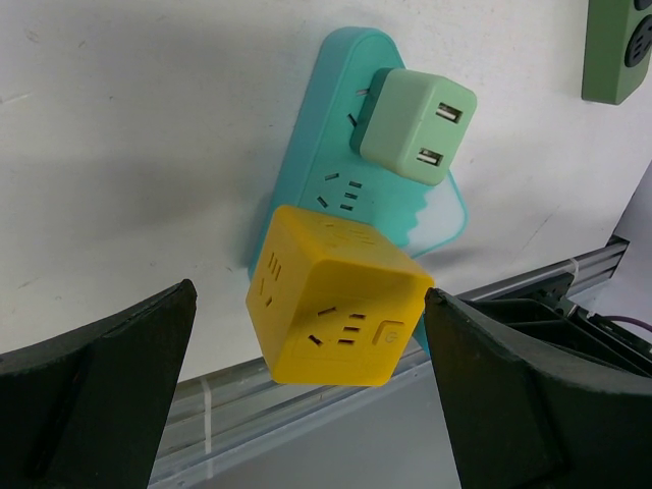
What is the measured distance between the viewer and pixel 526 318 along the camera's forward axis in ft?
0.823

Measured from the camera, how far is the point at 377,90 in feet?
0.581

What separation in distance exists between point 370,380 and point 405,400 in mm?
286

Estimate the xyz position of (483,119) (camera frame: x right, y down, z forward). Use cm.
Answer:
(11.7, -9.4, 29.3)

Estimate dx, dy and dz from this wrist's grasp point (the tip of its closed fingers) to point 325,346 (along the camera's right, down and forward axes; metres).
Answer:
(0.006, 0.023, 0.014)

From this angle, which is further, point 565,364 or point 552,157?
point 552,157

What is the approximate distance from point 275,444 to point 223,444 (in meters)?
0.053

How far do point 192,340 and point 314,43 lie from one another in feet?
0.581

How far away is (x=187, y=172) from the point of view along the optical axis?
0.617 feet

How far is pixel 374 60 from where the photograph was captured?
0.579 feet

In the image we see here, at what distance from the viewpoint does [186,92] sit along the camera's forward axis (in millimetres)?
171

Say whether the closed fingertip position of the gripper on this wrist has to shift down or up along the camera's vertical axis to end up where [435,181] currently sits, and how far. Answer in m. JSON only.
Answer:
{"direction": "up", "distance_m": 0.045}

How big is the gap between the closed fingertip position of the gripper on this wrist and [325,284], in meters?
0.007

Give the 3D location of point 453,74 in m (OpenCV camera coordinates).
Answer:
(0.083, -0.111, 0.255)

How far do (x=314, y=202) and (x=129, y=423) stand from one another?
12.7cm

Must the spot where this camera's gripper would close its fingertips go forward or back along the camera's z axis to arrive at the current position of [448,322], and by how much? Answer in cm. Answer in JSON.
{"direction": "back", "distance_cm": 3.0}

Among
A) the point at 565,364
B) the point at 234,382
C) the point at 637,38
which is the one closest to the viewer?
the point at 565,364

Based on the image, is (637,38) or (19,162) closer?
(19,162)

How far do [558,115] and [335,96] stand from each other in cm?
26.9

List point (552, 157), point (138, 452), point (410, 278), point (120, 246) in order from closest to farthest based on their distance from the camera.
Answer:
point (138, 452), point (410, 278), point (120, 246), point (552, 157)

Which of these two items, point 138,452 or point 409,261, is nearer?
point 138,452

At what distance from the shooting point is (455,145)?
16.1 cm

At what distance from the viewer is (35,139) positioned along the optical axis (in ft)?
0.490

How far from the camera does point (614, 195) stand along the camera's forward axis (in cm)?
51.5

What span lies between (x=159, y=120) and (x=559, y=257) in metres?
0.506

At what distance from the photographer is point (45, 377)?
70 millimetres

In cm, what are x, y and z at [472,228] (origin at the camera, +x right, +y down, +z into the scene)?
(13.2, -1.6, 35.4)
